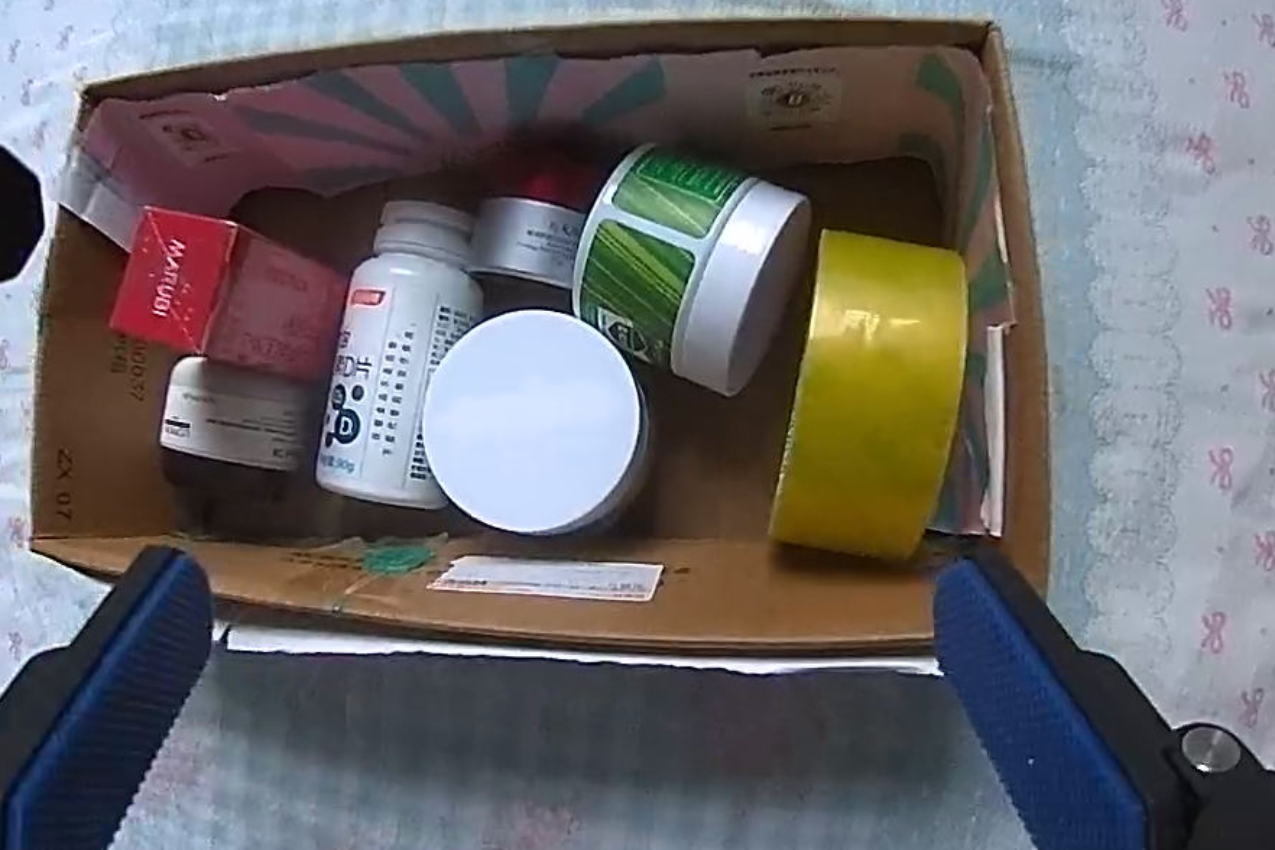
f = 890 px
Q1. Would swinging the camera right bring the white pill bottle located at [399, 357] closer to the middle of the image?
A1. no

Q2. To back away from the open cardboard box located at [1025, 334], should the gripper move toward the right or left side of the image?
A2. left

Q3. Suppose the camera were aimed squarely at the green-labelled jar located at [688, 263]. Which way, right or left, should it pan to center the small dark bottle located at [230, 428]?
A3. left

